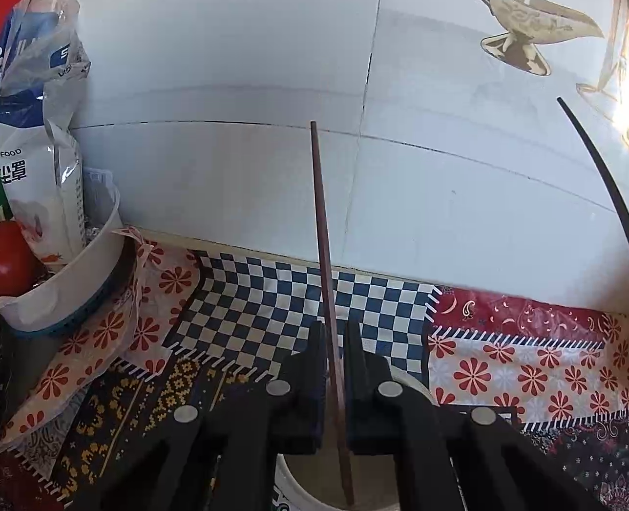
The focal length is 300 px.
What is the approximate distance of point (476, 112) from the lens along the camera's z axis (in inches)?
6.66

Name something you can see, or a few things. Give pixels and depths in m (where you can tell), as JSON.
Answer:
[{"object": "black chopstick", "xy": [603, 175]}, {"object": "brown chopstick", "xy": [324, 243]}, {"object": "white bowl", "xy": [69, 277]}, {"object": "patterned cloth", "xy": [508, 360], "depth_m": 0.248}, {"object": "red tomato", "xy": [5, 258]}]

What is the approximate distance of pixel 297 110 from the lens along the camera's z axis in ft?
0.657

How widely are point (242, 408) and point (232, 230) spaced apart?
0.759 ft

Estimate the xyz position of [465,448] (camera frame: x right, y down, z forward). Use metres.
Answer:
(0.038, 0.050, 0.059)

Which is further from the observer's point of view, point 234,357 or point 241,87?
point 234,357

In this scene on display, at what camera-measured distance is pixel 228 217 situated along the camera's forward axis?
27.6cm

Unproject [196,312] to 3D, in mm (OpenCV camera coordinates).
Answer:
(-120, 57, 285)

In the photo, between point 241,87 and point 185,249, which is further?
point 185,249

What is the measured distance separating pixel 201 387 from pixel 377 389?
0.200 metres

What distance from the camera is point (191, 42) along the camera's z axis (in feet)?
0.574

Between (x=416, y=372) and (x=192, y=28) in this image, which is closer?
(x=192, y=28)

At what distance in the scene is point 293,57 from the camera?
0.574 feet

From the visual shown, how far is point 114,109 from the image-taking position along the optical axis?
0.727 feet

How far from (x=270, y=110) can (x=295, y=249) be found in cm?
13.1

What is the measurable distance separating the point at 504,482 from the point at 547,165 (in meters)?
0.229

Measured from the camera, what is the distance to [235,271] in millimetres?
301

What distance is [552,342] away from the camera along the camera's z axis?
0.814 feet
